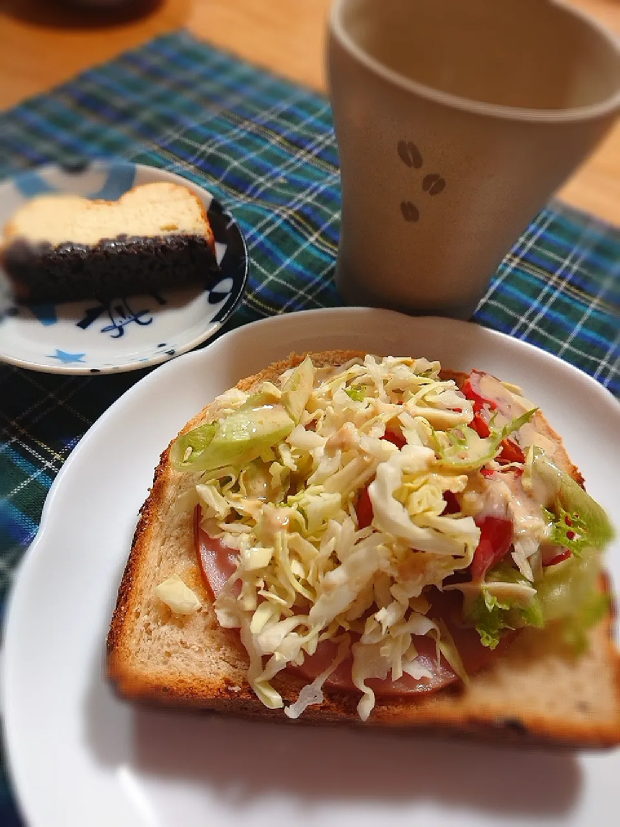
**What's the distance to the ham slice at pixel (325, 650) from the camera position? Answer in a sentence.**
Looking through the camera, the ham slice at pixel (325, 650) is about 8.6 in away.

